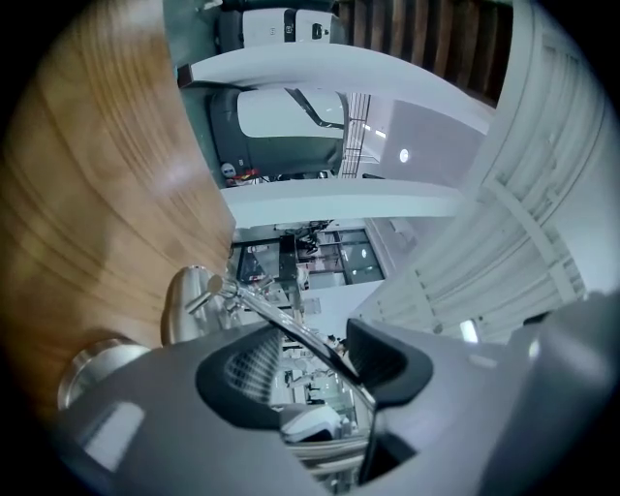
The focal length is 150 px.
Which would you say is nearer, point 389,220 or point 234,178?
point 234,178

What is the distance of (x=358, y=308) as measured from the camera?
438.0 cm

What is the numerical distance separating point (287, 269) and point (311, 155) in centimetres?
92.7

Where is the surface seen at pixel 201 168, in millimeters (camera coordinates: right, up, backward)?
(-234, 168, -238)

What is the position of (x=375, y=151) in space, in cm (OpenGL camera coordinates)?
(288.1, 447.3, -570.7)

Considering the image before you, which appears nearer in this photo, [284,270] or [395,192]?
[395,192]

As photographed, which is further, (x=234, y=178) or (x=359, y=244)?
(x=359, y=244)

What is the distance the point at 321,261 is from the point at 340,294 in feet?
6.184

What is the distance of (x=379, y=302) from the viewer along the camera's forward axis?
3.511m

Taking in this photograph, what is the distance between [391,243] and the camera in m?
6.001

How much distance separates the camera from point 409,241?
4896mm

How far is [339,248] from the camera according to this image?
283.36 inches

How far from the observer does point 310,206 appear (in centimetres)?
89.7

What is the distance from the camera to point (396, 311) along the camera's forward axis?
2751mm

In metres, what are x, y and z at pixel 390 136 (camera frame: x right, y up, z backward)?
(3.191, 4.606, -4.673)

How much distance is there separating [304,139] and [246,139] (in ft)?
1.347

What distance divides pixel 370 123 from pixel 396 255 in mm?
5700

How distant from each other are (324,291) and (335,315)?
1.042m

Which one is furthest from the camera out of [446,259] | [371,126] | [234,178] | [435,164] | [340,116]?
[371,126]

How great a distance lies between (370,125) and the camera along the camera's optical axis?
479.9cm

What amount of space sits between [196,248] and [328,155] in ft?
3.712

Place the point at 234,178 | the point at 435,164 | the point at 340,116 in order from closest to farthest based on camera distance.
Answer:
the point at 340,116, the point at 234,178, the point at 435,164

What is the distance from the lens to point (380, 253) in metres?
6.335
